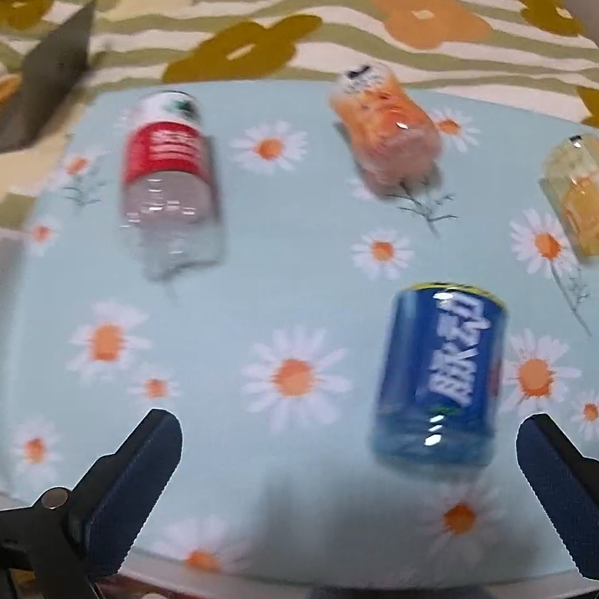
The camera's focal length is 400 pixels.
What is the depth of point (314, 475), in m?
0.211
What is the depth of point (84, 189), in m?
0.279
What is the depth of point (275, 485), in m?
0.208
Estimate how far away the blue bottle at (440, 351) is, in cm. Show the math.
Physical size ≈ 8.8 cm
Endpoints: (430, 465), (447, 284)
Apparent size = √((447 - 430)² + (465 - 284)²) = 182 px
Depth = focal length × physical size / apparent size = 400 × 8.8 / 182 = 19.3 cm
